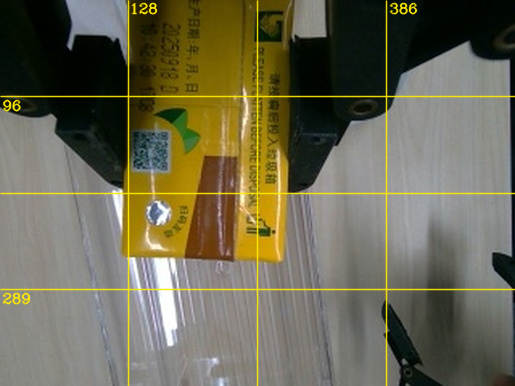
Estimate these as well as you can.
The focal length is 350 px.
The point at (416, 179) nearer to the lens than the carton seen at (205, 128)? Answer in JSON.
{"value": false}
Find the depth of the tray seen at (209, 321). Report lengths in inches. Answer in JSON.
{"value_in": 12.6}
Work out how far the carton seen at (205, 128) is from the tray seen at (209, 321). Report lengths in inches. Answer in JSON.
{"value_in": 10.9}
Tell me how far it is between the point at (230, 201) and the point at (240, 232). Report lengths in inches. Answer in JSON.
{"value_in": 0.3}
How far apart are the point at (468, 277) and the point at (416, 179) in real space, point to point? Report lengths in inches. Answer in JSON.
{"value_in": 3.8}
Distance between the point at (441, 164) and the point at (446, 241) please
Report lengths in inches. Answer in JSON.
{"value_in": 2.6}
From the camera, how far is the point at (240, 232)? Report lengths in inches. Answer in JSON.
{"value_in": 3.1}
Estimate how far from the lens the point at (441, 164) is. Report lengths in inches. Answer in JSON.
{"value_in": 11.4}
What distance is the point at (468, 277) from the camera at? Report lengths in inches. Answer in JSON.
{"value_in": 11.9}
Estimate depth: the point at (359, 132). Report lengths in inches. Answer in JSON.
{"value_in": 11.4}
